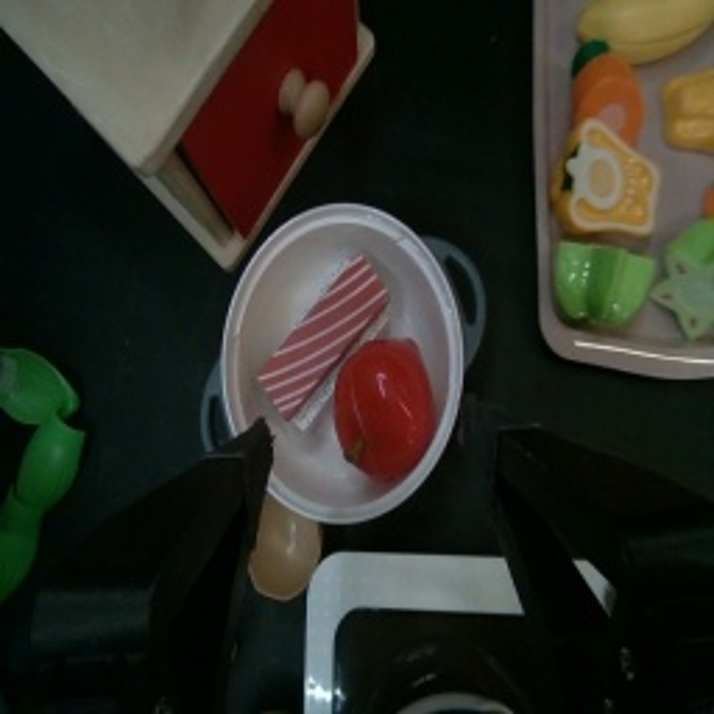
<question>How far from the camera would you say the spot at (x=101, y=620) is?
A) 4.4 cm
B) 6.8 cm</question>
<answer>B</answer>
<question>distance camera the spot at (x=57, y=640)
A) 1.3 cm
B) 6.8 cm
C) 2.3 cm
D) 4.0 cm</question>
<answer>B</answer>
<question>distance from the spot at (x=101, y=620) to the spot at (x=57, y=640)?</question>
<answer>0.7 cm</answer>
